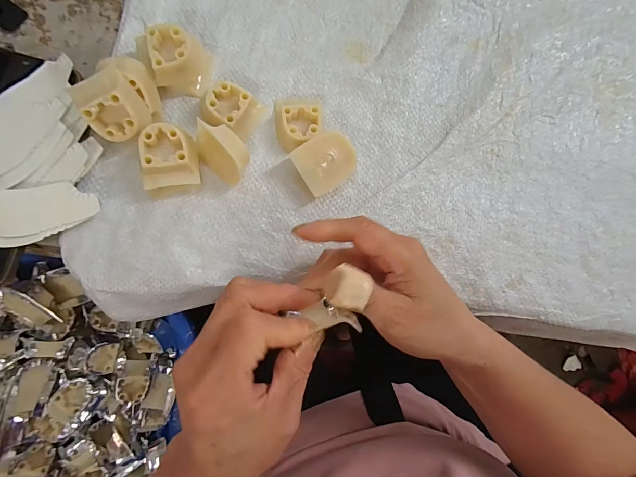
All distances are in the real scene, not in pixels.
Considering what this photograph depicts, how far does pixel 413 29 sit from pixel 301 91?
0.373 ft

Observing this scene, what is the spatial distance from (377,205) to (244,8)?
0.648ft

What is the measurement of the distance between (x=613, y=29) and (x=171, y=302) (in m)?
0.47

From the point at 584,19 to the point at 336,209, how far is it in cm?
30.6

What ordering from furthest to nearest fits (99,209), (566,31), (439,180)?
(566,31), (439,180), (99,209)

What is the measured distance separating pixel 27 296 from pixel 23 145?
140mm

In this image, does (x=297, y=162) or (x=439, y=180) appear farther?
(x=439, y=180)

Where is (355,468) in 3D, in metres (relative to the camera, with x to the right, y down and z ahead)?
(0.028, 0.176, 0.262)

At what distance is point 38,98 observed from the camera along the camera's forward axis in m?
0.24

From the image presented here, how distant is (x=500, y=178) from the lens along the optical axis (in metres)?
0.30

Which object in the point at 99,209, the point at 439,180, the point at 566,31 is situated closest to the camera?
the point at 99,209

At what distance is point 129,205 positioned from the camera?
0.25 m

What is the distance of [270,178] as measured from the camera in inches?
10.66

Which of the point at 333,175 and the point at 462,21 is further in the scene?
the point at 462,21

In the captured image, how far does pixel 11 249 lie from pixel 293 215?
0.636ft

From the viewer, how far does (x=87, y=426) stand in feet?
1.29

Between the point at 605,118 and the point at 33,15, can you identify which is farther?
the point at 605,118

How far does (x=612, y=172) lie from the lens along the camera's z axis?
31.1cm

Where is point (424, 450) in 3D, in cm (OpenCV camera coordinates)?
(8.4, 16.6, 26.8)

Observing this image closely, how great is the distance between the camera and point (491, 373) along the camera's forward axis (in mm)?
213

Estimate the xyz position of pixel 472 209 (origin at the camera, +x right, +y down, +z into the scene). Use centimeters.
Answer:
(13.2, -2.5, 29.1)

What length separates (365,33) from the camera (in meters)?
0.29

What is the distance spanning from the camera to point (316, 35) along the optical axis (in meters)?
0.29
